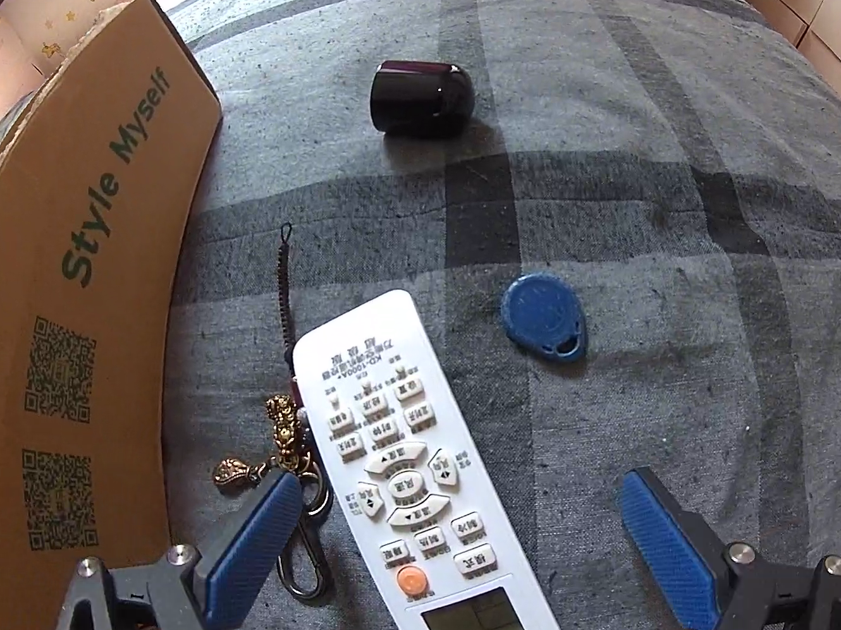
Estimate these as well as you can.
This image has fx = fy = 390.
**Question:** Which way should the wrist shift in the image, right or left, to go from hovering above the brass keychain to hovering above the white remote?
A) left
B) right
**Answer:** B) right

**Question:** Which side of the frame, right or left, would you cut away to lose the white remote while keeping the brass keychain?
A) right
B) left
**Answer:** A) right

